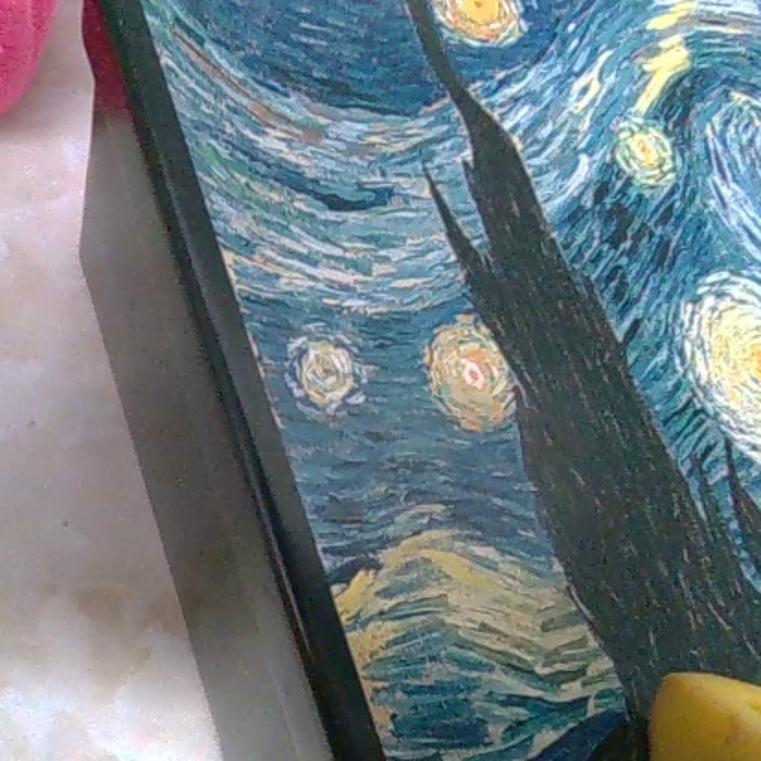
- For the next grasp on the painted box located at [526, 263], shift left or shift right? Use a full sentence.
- To center on the painted box, the arm must translate right.
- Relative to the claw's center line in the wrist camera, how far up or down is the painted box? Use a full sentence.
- In the wrist view, the vertical jog that puts the tool tip in line with the painted box is 4.9cm up.
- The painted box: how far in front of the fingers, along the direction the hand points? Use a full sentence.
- Counting only the direction the gripper points, the painted box is ahead of the jaw tips by 3.9cm.
